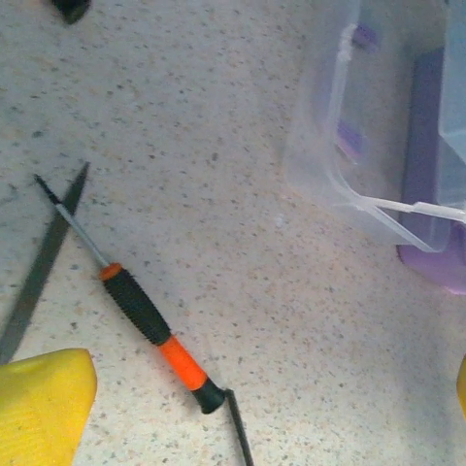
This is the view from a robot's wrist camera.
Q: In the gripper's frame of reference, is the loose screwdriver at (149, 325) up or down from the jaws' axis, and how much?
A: 5.0 cm down
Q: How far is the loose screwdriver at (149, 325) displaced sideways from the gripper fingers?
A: 6.1 cm to the left
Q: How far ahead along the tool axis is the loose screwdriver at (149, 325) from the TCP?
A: 7.3 cm
